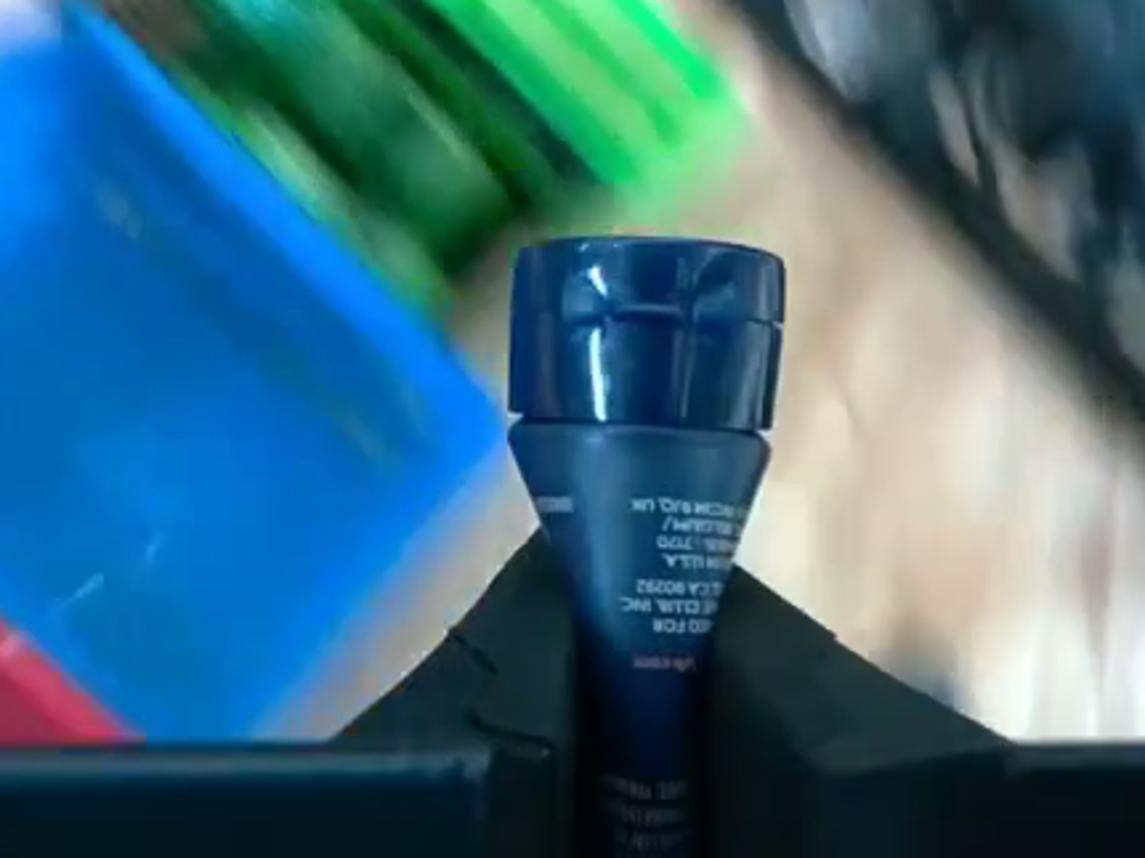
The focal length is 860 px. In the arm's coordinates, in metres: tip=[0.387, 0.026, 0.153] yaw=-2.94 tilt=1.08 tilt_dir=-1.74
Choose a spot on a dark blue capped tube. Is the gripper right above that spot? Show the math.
Dark blue capped tube: pixel (641, 460)
Where the gripper would land: (252, 772)
Offset right in the picture ≈ -0.021 m (as if seen from straight overhead; perspective puts the point's pixel right of the landing spot)
Offset up in the picture ≈ -0.007 m (as if seen from straight overhead; perspective puts the point's pixel above the landing spot)
Picture right, in the arm's axes = (cos(yaw), sin(yaw)) = (cos(-2.94), sin(-2.94)) = (-0.980, -0.200)
Picture up, in the arm's axes = (-sin(yaw), cos(yaw)) = (0.200, -0.980)
Move = offset right × picture right + offset up × picture up = -0.021 × (-0.980, -0.200) + (-0.007) × (0.200, -0.980) = (0.019, 0.011) m
New position = tip + move = (0.387, 0.026) + (0.019, 0.011) = (0.406, 0.037) m
Length of the move = √(0.019² + 0.011²) = 0.022 m
Lined up (within 0.02 m)? 0.022 ≥ 0.02, so no
